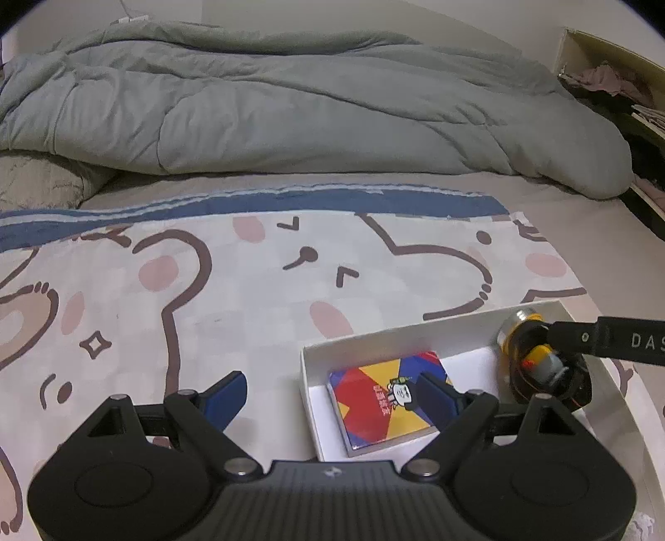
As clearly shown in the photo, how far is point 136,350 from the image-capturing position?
0.725 ft

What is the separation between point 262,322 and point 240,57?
21.97 inches

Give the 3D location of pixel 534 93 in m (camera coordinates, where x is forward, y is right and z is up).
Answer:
(0.677, 0.664, 0.689)

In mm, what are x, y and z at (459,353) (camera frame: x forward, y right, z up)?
(255, 112, -44)

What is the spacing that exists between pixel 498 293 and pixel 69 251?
511 millimetres

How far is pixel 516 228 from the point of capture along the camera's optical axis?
0.390 meters

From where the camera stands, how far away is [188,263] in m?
0.274

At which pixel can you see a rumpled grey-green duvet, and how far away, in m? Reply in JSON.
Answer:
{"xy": [291, 108], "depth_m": 0.428}

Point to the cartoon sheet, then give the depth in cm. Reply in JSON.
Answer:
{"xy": [249, 300], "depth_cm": 26.2}

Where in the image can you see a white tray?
(310, 377)

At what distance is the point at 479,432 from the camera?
74 millimetres

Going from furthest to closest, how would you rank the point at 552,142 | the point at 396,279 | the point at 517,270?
the point at 552,142 → the point at 517,270 → the point at 396,279

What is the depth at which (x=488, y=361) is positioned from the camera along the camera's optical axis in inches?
9.99

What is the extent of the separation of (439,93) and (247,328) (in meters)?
0.568

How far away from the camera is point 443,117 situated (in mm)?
487

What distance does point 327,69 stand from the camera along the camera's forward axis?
456mm

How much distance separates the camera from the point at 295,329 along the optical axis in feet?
0.832

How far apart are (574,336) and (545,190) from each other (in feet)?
2.075

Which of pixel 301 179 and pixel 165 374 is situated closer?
pixel 165 374

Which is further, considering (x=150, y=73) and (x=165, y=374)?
(x=150, y=73)

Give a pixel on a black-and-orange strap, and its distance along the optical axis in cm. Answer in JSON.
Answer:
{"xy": [523, 350], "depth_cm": 21.1}
